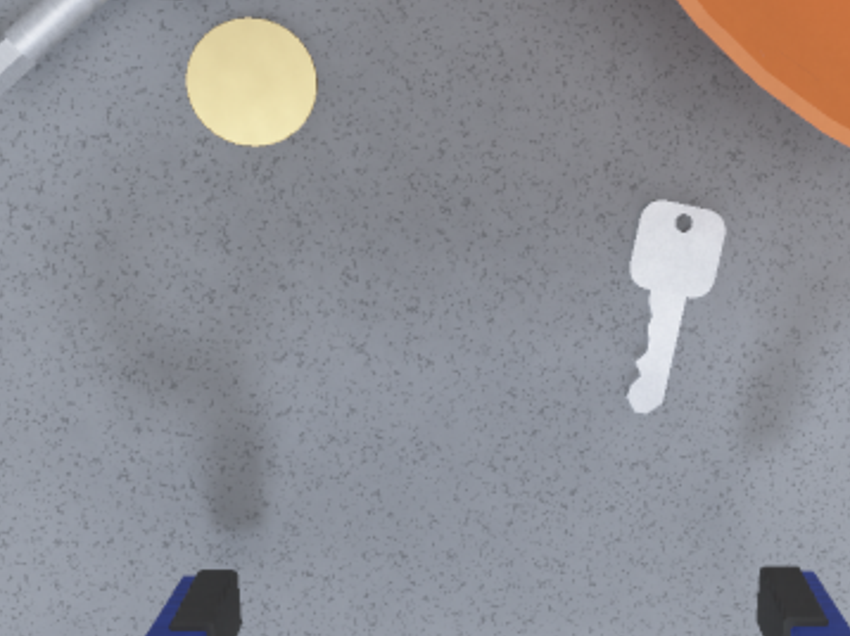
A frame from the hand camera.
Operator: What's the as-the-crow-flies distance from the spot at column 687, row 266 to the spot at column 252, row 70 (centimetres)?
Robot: 9.9
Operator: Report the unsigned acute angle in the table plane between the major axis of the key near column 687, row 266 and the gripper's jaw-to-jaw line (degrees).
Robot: 78
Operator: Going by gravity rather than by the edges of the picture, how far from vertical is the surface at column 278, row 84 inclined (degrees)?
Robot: 90
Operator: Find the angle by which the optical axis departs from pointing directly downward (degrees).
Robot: 11
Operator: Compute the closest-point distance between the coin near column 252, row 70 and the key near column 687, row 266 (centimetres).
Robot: 7.2
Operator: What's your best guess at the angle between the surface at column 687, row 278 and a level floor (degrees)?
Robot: 0
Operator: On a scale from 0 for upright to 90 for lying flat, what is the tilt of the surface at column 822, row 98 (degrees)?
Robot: 34
